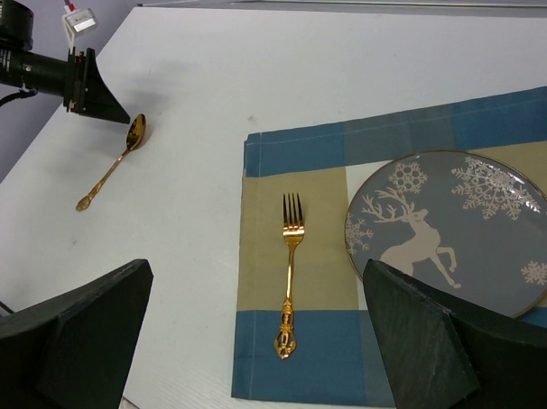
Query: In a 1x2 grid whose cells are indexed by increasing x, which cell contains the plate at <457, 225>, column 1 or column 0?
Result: column 1
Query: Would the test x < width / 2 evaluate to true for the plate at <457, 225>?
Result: no
